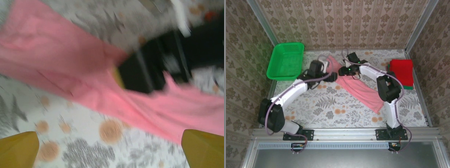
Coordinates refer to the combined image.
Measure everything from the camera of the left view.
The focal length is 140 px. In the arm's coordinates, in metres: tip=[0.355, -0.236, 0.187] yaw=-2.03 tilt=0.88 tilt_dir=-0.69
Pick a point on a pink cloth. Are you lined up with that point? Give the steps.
Pink cloth: at (61, 69)
Spot straight below the gripper: (84, 141)
Gap right in the picture ≈ -0.050 m
Gap up in the picture ≈ 0.129 m
Picture right, in the arm's axes = (cos(yaw), sin(yaw)) = (cos(-2.03), sin(-2.03)) = (-0.443, -0.896)
Picture up, in the arm's axes = (-sin(yaw), cos(yaw)) = (0.896, -0.443)
Move = gap right × picture right + gap up × picture up = -0.050 × (-0.443, -0.896) + 0.129 × (0.896, -0.443) = (0.138, -0.012) m
Goal = tip + move = (0.355, -0.236) + (0.138, -0.012) = (0.493, -0.248) m
Distance to move = √(0.138² + (-0.012)²) = 0.139 m
Lined up (within 0.02 m)? 0.139 ≥ 0.02, so no
